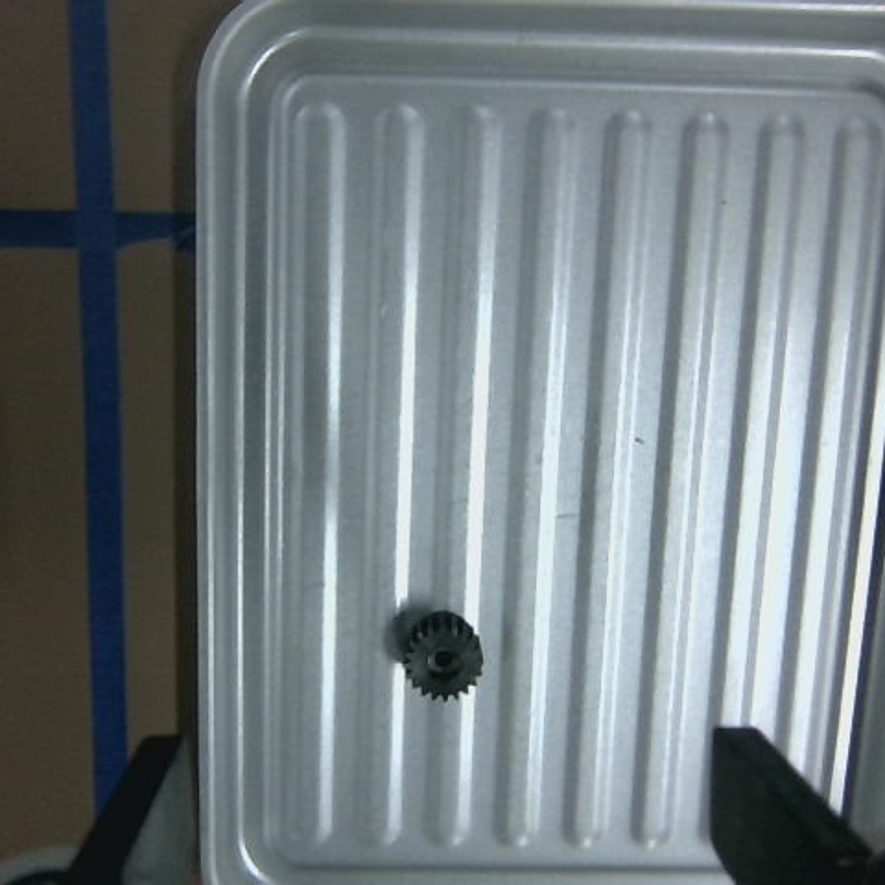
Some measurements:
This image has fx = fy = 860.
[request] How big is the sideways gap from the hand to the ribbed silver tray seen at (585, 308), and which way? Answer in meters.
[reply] Right: 0.043 meters.
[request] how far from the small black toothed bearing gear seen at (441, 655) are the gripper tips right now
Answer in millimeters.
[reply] 77 millimeters.
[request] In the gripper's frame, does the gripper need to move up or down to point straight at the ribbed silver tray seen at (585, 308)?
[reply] Up.
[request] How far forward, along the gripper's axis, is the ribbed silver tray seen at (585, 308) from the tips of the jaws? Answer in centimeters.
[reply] 8.0 centimeters.
